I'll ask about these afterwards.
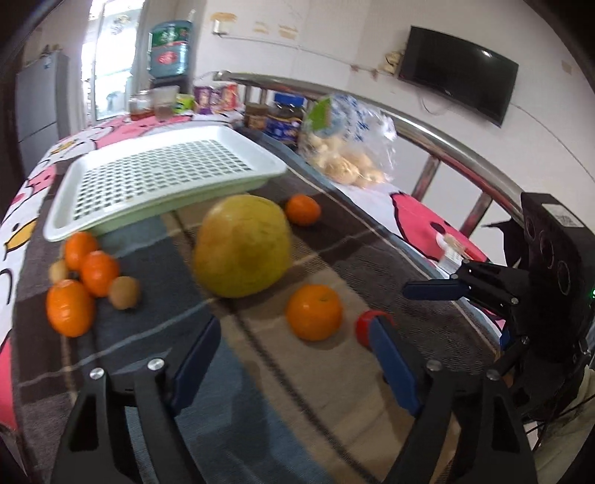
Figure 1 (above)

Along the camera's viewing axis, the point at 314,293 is 157 mm out.
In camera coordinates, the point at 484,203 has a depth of 331 mm.
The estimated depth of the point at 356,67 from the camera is 1308 mm.
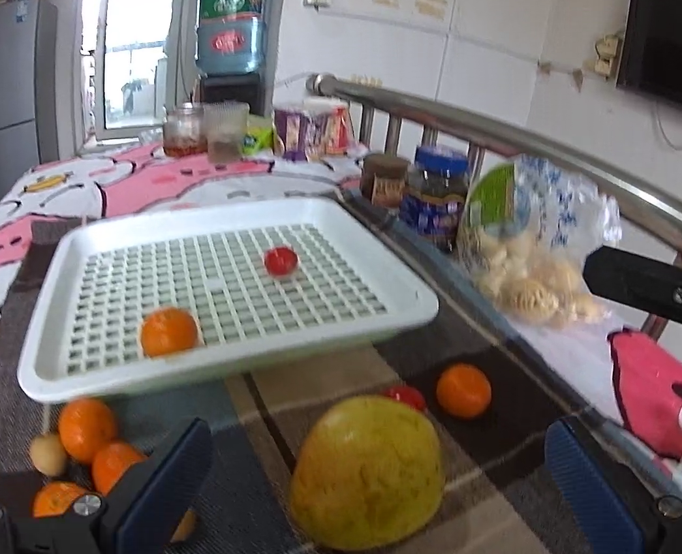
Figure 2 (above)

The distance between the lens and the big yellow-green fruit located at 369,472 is 146 mm.
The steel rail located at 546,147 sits 511 mm from the camera.
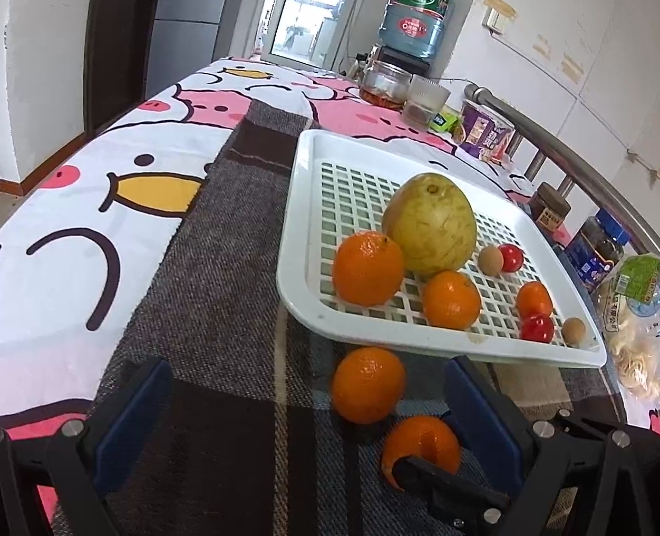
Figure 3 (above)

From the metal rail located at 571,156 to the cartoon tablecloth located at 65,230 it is 917 mm.
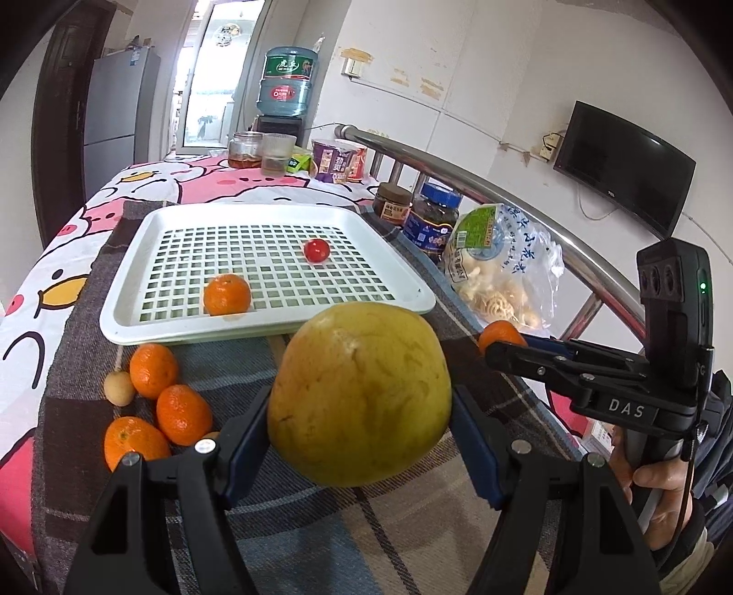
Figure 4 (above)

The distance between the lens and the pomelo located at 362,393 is 83 mm.
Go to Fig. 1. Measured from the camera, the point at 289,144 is 416 mm away.
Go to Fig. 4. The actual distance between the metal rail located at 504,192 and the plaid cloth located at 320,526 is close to 628 mm.
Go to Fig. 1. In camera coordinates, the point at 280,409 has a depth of 122 mm.
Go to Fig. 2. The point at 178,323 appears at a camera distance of 253 mm.
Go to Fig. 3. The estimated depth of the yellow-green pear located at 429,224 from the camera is 197 mm.
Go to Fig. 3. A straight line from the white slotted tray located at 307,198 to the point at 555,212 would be 460 mm long.
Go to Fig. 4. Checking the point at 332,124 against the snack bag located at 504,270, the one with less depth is the snack bag located at 504,270.
